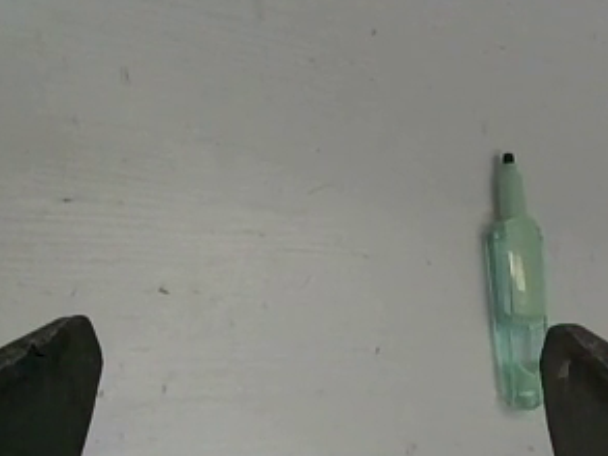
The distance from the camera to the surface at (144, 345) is 30.0cm.
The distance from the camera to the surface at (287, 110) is 33.6cm.
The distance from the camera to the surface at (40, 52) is 29.6cm.
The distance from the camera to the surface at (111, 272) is 29.8cm.
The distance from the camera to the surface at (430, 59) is 37.0cm.
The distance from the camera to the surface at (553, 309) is 38.7cm.
